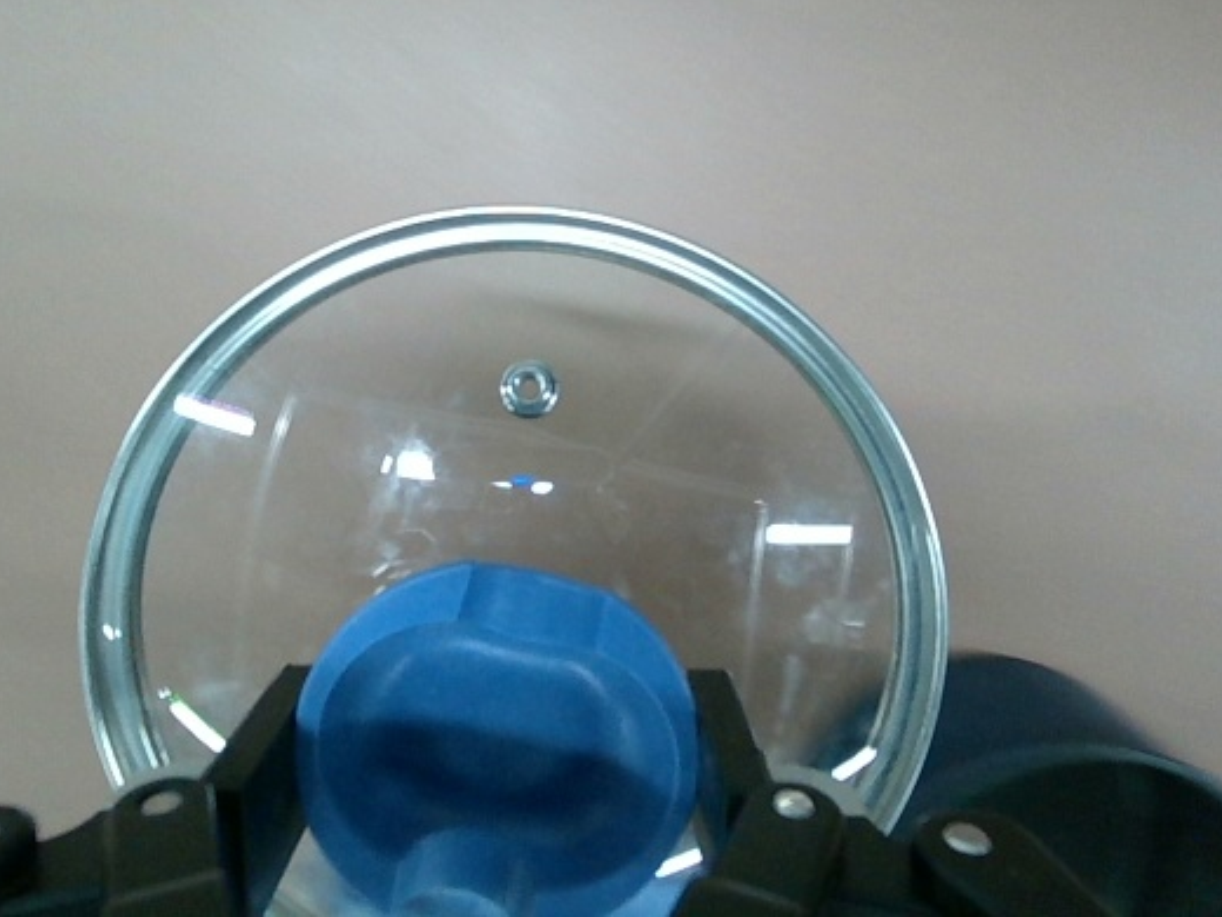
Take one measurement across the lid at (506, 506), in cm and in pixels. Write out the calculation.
True span ≈ 16.1 cm
Edge pixels: (106, 484), (932, 530)
Span in pixels = sqrt((932 - 106)^2 + (530 - 484)^2) = 827 px
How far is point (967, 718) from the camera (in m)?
0.350
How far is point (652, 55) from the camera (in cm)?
35.3
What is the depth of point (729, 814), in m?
0.120
